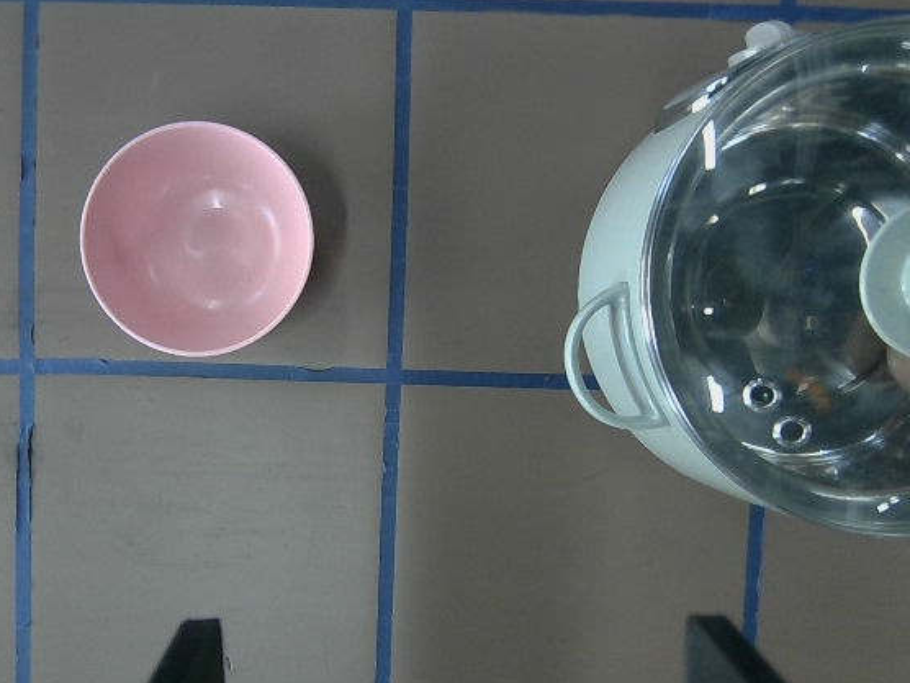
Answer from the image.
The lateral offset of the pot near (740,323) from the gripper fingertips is 190mm to the right.
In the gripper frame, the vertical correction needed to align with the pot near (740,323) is 51mm up.
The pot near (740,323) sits 438mm from the camera.
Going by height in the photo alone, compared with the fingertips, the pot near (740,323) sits higher.
